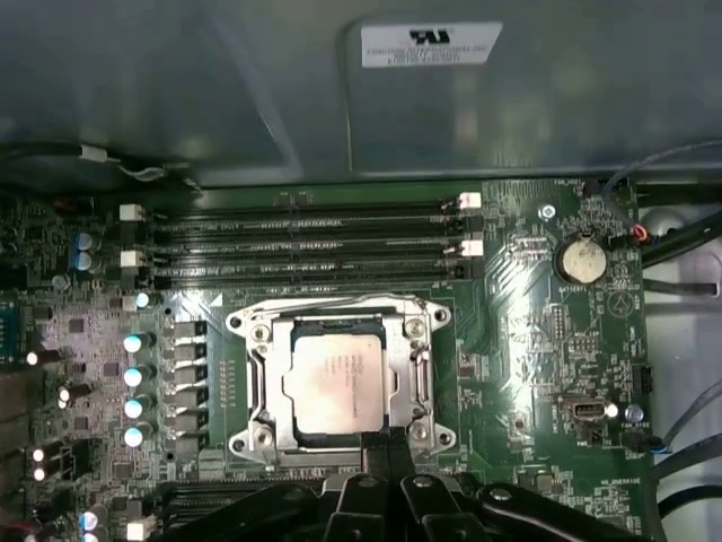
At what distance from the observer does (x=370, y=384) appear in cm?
19.7

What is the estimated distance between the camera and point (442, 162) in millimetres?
190

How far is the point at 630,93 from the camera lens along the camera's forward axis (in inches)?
4.96

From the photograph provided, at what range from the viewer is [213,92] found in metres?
0.122

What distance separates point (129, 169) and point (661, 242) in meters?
0.247

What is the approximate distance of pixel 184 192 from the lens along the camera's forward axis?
0.208 m

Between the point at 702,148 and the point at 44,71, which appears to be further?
the point at 702,148

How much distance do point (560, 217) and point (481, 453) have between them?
11.5cm

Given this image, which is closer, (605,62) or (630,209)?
(605,62)

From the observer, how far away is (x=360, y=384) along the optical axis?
19.7cm

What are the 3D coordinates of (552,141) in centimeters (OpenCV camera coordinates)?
(7.3, -5.0, 16.7)

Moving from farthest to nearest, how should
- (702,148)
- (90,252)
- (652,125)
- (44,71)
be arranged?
1. (90,252)
2. (702,148)
3. (652,125)
4. (44,71)

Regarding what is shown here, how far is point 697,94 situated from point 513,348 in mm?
119

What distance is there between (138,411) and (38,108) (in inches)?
5.02

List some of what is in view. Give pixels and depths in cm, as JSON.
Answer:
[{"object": "cpu cover", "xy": [262, 377], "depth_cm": 20.0}, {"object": "coin battery", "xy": [580, 259], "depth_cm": 20.3}]

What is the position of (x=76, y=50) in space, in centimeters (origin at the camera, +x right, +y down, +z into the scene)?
(-6.3, -5.0, 9.9)

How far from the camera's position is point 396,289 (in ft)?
0.675

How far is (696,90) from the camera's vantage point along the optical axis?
126mm
